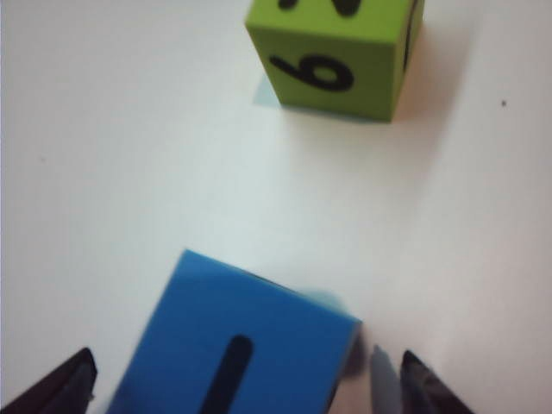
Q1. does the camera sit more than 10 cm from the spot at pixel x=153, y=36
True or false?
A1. true

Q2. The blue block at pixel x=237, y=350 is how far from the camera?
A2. Roughly 9.7 cm.

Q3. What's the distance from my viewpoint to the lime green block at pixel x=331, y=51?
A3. Roughly 12.5 cm from the viewpoint.

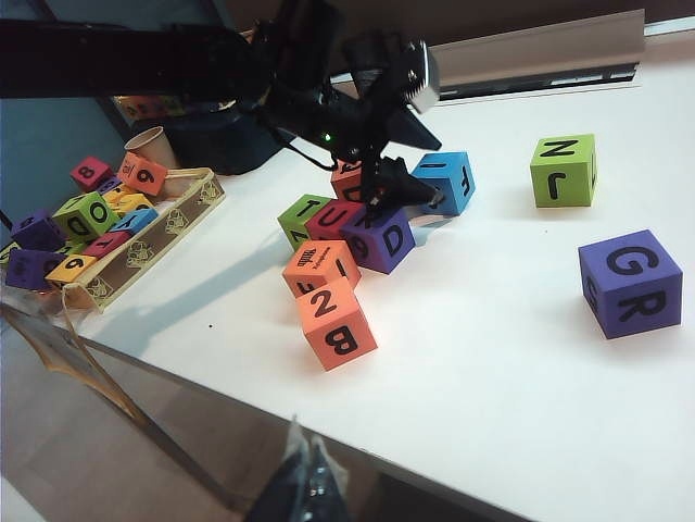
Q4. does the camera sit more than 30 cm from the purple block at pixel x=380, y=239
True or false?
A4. true

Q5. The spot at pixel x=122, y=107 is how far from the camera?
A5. Roughly 103.3 cm.

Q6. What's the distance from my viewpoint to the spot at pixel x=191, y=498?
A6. Roughly 136.9 cm from the viewpoint.

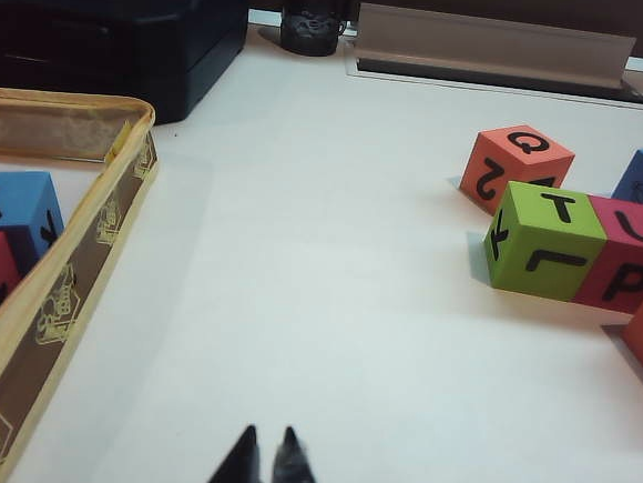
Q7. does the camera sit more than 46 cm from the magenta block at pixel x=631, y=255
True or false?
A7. false

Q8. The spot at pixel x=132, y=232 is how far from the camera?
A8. Roughly 32.0 cm.

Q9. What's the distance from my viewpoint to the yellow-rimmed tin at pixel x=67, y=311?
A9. Roughly 24.4 cm from the viewpoint.

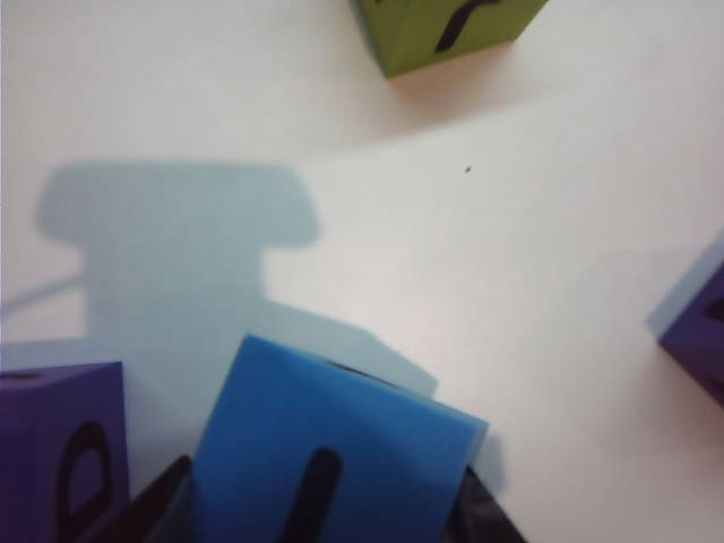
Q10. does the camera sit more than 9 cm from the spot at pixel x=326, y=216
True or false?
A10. true

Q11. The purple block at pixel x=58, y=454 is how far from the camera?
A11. Roughly 11.9 cm.

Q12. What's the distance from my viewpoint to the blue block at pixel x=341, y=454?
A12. Roughly 9.1 cm from the viewpoint.

